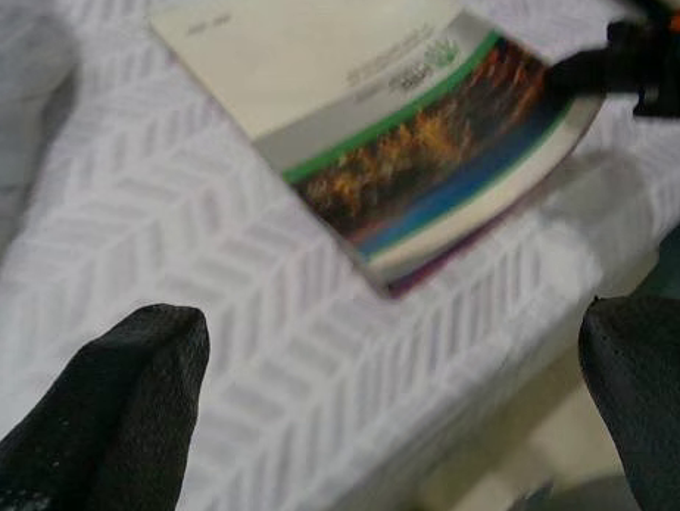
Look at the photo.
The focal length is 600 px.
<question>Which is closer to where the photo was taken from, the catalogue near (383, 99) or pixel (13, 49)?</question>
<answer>pixel (13, 49)</answer>
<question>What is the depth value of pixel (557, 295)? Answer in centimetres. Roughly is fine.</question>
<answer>37</answer>
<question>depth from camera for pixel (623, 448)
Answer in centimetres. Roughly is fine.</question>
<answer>9</answer>
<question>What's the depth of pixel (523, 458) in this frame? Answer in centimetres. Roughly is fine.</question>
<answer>79</answer>
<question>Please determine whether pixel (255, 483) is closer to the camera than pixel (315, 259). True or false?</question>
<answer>true</answer>
